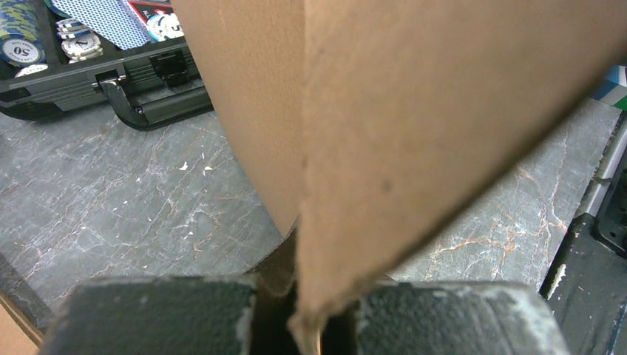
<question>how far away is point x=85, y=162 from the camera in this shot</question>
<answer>32.9 centimetres</answer>
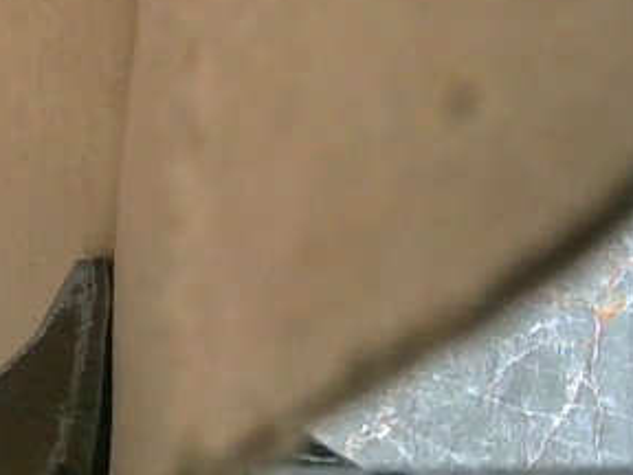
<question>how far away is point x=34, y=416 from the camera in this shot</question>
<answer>8.3 centimetres</answer>
